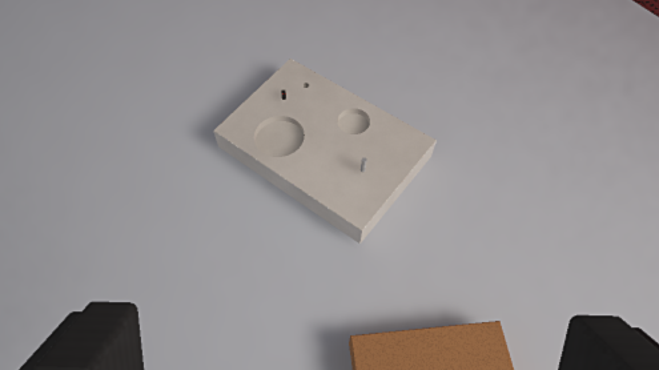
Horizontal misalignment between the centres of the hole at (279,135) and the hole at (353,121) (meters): 0.071 meters
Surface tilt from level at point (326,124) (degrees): 0 deg
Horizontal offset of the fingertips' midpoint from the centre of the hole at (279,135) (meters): 0.250 meters
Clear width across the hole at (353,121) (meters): 0.030 meters
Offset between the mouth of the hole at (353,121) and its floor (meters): 0.007 meters
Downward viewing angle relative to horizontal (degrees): 59 deg
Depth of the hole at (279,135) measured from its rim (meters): 0.008 meters
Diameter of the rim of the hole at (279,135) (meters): 0.047 meters
